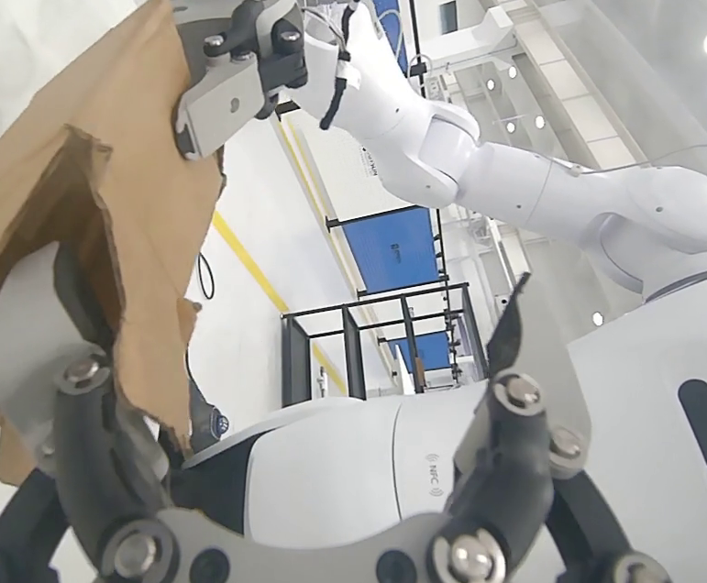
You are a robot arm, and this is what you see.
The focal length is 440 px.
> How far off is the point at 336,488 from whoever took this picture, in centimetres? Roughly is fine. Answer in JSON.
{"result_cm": 47}
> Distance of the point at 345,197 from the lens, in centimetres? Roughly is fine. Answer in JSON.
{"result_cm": 431}
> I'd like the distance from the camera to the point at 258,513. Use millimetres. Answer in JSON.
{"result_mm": 506}
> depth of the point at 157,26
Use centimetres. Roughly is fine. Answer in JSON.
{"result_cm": 13}
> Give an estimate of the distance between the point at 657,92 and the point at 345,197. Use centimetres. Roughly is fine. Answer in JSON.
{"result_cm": 331}
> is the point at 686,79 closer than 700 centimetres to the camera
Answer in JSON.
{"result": true}
